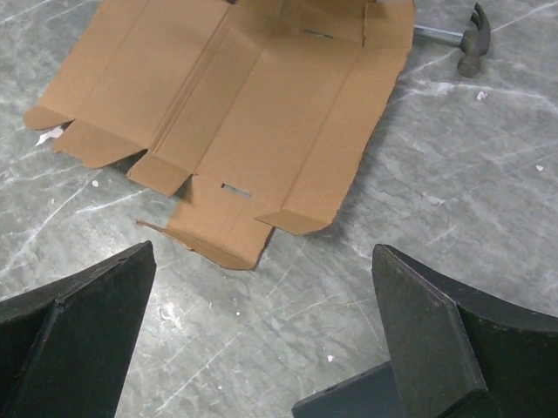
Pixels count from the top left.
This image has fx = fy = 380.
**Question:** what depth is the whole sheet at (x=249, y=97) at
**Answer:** I'd say 0.360 metres.

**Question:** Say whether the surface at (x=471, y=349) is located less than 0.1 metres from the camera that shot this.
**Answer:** yes

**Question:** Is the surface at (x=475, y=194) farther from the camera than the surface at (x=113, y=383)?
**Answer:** yes

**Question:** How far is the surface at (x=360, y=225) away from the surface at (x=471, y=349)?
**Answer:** About 0.236 metres apart.

